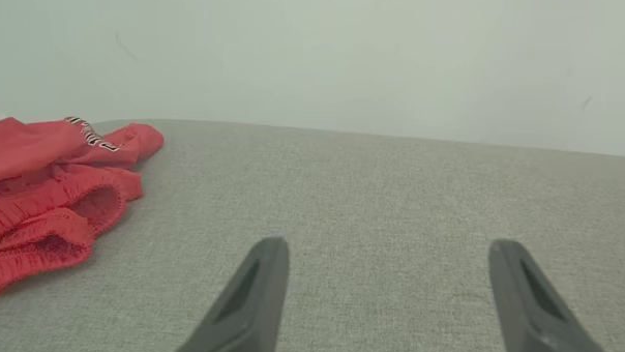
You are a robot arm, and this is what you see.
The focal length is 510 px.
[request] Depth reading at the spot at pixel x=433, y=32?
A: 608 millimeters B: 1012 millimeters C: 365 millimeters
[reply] A
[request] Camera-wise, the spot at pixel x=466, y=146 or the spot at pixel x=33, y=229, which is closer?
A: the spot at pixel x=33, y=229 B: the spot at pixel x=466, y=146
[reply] A
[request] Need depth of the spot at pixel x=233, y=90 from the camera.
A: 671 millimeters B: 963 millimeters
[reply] A
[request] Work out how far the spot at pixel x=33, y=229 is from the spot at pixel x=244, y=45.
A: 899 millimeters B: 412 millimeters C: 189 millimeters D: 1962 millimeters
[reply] B
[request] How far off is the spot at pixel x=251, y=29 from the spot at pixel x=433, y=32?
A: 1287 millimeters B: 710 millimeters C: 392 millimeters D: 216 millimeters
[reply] D
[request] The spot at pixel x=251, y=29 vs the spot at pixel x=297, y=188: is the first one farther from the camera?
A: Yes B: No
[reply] A
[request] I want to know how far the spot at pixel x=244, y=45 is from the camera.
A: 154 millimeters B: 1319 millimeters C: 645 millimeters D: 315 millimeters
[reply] C
